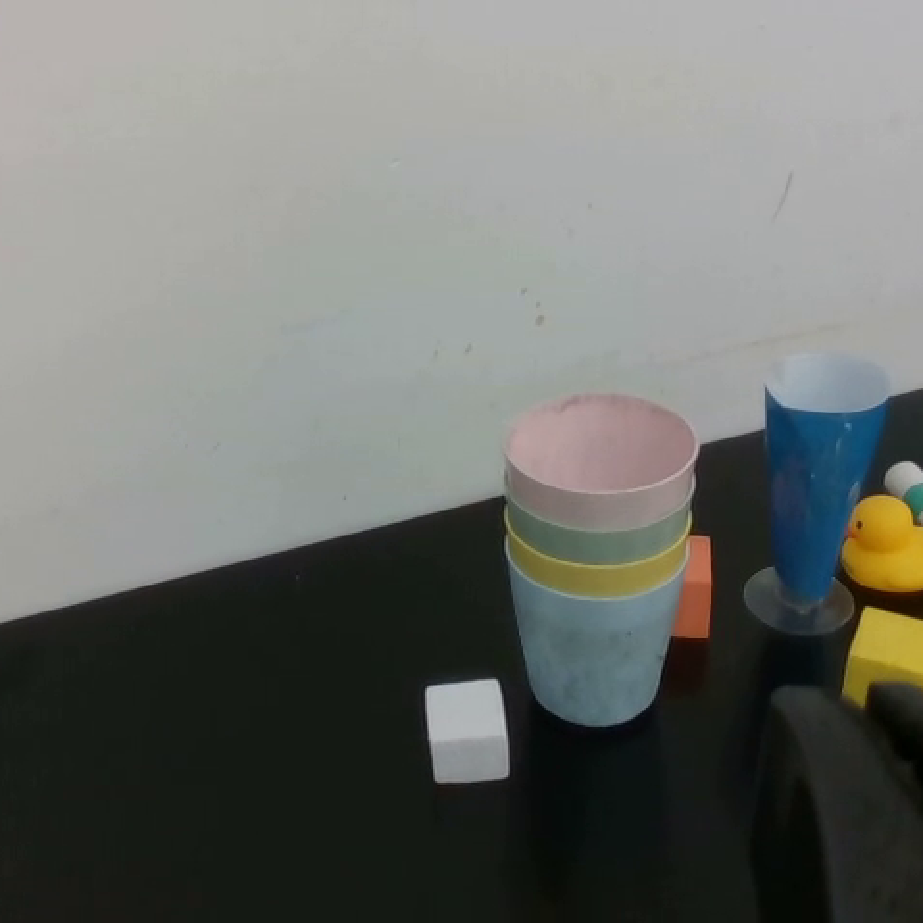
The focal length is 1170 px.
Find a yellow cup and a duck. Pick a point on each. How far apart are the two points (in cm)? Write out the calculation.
Yellow cup: at (600, 581), depth ≈ 48.3 cm
Duck: at (891, 556), depth ≈ 61.7 cm
Gap in the image plane ≈ 17.4 cm
Depth gap = 61.7 - 48.3 = 13.4 cm
Distance = sqrt(gap in the image plane^2 + depth gap^2) = sqrt(17.4^2 + 13.4^2) = 22.0 cm
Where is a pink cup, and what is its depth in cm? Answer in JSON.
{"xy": [604, 462], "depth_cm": 52.3}
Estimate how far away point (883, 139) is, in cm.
67.0
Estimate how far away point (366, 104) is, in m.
0.56
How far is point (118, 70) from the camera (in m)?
0.52
